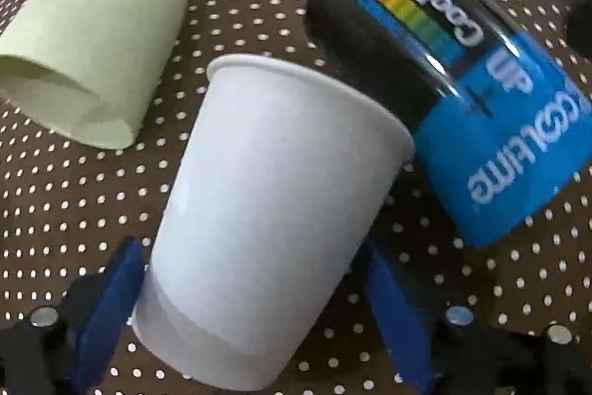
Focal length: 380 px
**Question:** Work out how far the white paper cup at (292,161) is from the camera's viewpoint.
a: 4 centimeters
b: 8 centimeters
**Answer:** b

**Question:** Would the white paper cup at (292,161) go between two walls 12 centimeters apart?
a: No
b: Yes
**Answer:** b

